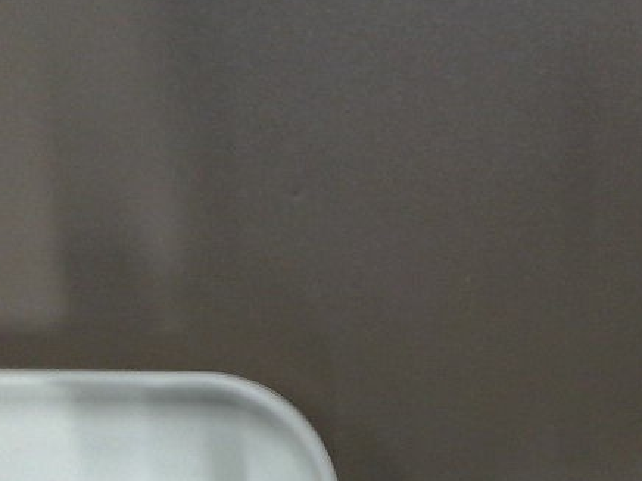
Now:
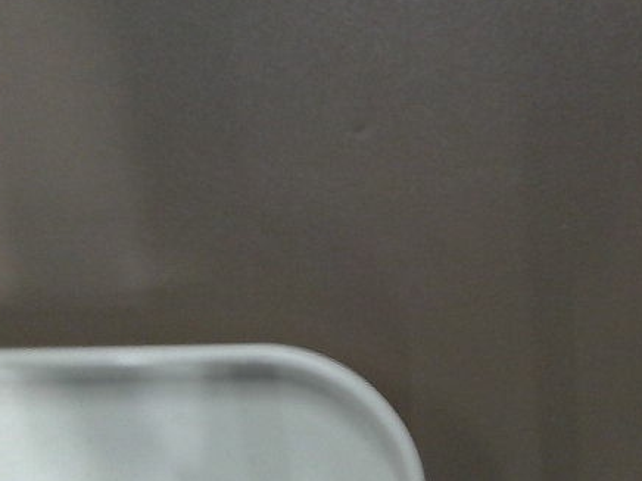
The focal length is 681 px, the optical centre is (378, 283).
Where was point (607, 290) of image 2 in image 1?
[504, 334]
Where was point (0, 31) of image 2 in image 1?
[4, 102]
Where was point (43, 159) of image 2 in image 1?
[34, 208]
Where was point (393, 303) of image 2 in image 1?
[324, 339]
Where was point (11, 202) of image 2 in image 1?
[5, 242]
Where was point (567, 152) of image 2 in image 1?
[472, 217]
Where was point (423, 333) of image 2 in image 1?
[348, 365]
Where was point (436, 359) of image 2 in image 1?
[359, 388]
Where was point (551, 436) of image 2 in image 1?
[456, 457]
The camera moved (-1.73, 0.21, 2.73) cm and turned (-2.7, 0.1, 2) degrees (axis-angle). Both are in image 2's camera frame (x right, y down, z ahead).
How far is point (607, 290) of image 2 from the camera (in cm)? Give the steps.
Match in image 1: (504, 334)
Lens distortion: small
With the camera's turn undone = (504, 334) rotated by (2.7, -0.1, -2) degrees = (504, 297)
Shift in x = 504 - 607 = -103 px
Pixels from centre = 504 - 378 = 126 px
Depth = (focal length * move right - pixels from centre * move ahead) / shift = (681 * (-1.73) - 126 * 2.73) / (-103) = (-1178.13 - 343.98) / (-103) = -1522.11 / (-103) = 14.8 cm
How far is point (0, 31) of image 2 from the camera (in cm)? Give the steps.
Match in image 1: (4, 102)
Lens distortion: small
With the camera's turn undone = (4, 102) rotated by (2.7, -0.1, -2) degrees = (-9, 80)
Shift in y = 80 - 31 = 49 px
Pixels from centre = 80 - 283 = -203 px
Depth = (focal length * move down - pixels from centre * move ahead) / shift = (681 * 0.21 - (-203) * 2.73) / 49 = (143.01 - (-554.19)) / 49 = 697.2 / 49 = 14.2 cm
